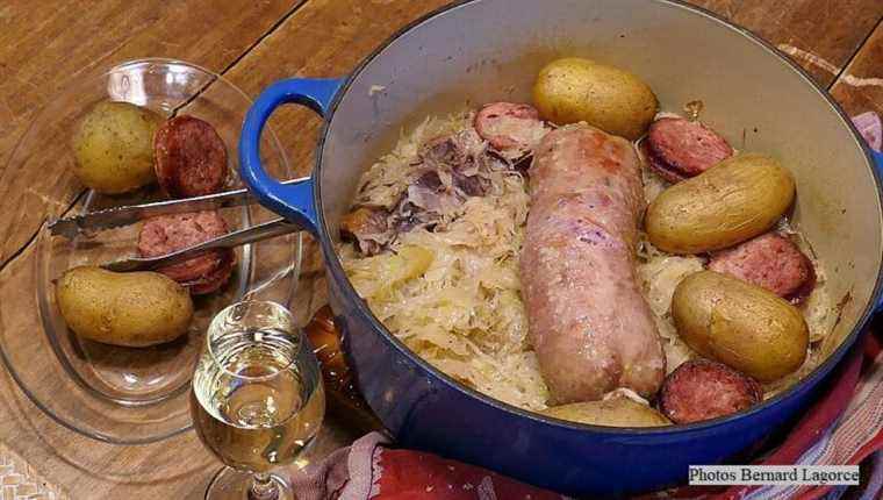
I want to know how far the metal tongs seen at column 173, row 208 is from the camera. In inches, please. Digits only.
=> 33.4
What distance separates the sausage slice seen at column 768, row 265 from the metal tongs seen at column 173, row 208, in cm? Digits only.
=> 30.3
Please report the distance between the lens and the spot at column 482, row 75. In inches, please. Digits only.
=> 34.3
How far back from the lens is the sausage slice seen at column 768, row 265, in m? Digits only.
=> 0.797
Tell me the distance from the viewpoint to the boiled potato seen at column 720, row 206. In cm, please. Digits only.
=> 79.2
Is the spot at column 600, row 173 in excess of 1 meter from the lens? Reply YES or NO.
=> NO.
